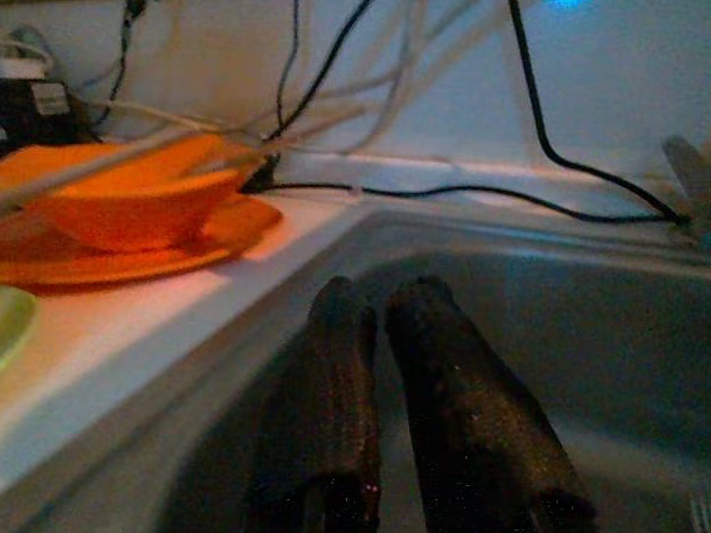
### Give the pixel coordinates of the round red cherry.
not in view

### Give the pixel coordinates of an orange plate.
[130, 255]

